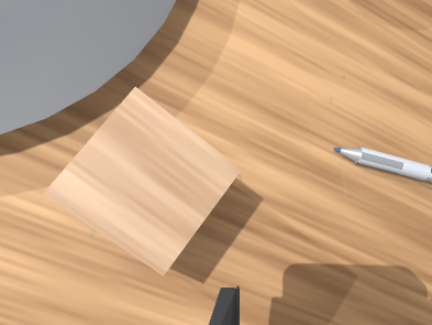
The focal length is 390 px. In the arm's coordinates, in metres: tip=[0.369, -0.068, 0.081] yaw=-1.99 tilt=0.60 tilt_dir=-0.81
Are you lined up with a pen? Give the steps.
Pen: pixel (416, 170)
Where the gripper would land, going straight down: (265, 272)
Offset right in the picture ~ 0.086 m
Offset up in the picture ~ 0.057 m
Picture right, in the arm's axes = (cos(yaw), sin(yaw)) = (cos(-1.99), sin(-1.99)) = (-0.407, -0.913)
Picture up, in the arm's axes = (-sin(yaw), cos(yaw)) = (0.913, -0.407)
Move = offset right * picture right + offset up * picture up = 0.086 * (-0.407, -0.913) + 0.057 * (0.913, -0.407) = (0.017, -0.102) m
Goal = tip + move = (0.369, -0.068) + (0.017, -0.102) = (0.386, -0.170) m
Length of the move = sqrt(0.017**2 + (-0.102)**2) = 0.103 m
Lined up (within 0.02 m)? 0.103 >= 0.02, so no
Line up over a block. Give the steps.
Block: pixel (144, 181)
Where the gripper would land, going straight down: (265, 272)
Offset right in the picture ~ -0.061 m
Offset up in the picture ~ 0.039 m
Picture right, in the arm's axes = (cos(yaw), sin(yaw)) = (cos(-1.99), sin(-1.99)) = (-0.407, -0.913)
Picture up, in the arm's axes = (-sin(yaw), cos(yaw)) = (0.913, -0.407)
Move = offset right * picture right + offset up * picture up = -0.061 * (-0.407, -0.913) + 0.039 * (0.913, -0.407) = (0.060, 0.040) m
Goal = tip + move = (0.369, -0.068) + (0.060, 0.040) = (0.429, -0.028) m
Length of the move = sqrt(0.060**2 + 0.040**2) = 0.072 m
Lined up to begin with (within 0.02 m)? 0.072 >= 0.02, so no
